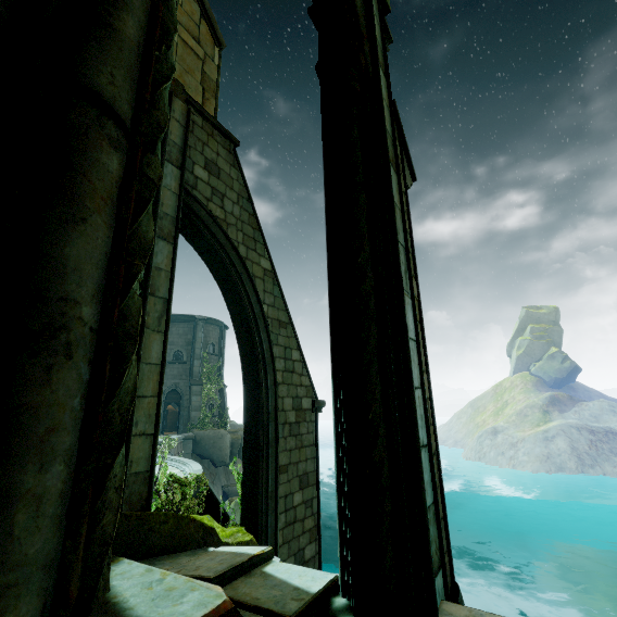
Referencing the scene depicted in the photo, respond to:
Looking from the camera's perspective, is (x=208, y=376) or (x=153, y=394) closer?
(x=153, y=394)

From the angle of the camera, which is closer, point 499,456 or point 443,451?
point 499,456

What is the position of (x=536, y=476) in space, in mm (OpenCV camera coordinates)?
(22901, 16880, 35002)

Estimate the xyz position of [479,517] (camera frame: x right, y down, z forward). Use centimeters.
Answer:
(1583, 1934, 3231)

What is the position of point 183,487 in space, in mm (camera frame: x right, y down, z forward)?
(-2241, 3185, 6283)

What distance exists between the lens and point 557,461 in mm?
35575

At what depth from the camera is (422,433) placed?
3143mm

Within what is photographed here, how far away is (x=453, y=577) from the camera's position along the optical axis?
3393 millimetres

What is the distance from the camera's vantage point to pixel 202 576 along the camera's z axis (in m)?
3.07

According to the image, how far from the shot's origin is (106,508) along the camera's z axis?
93 centimetres

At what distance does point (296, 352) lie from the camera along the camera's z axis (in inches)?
354

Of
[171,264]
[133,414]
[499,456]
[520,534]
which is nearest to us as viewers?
[133,414]

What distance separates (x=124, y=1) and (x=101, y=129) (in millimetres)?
482

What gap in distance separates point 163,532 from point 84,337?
4.23 m

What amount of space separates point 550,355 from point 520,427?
25700mm

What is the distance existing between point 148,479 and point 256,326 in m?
3.74

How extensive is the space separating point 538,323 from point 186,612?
3205 inches

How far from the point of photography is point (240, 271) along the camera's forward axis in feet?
25.3

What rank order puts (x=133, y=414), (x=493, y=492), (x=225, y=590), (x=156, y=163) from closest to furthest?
(x=156, y=163)
(x=225, y=590)
(x=133, y=414)
(x=493, y=492)

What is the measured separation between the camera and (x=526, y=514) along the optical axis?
103 feet

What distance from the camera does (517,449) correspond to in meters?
39.5

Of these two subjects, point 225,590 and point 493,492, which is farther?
point 493,492

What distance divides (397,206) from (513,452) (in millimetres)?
45705
